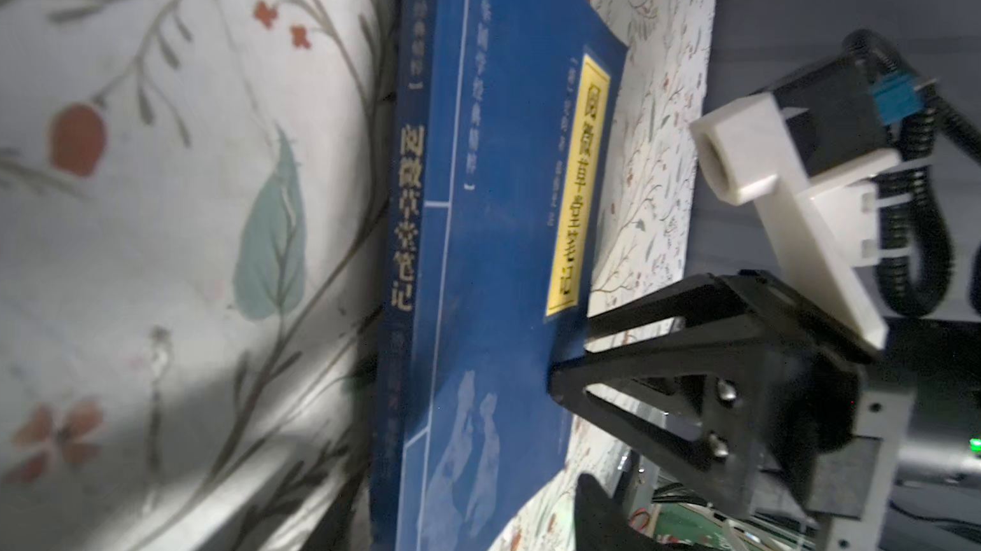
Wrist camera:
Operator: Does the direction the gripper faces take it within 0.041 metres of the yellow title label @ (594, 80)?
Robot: no
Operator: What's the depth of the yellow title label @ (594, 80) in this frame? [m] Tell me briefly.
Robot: Close to 0.161 metres.
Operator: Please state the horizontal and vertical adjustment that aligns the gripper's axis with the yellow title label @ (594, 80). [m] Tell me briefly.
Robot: Go 0.047 metres to the right and 0.069 metres up.
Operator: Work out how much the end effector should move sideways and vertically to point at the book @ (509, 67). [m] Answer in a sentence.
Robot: Move the gripper 0.010 metres to the right and 0.078 metres up.
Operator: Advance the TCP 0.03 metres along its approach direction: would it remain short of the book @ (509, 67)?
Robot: yes
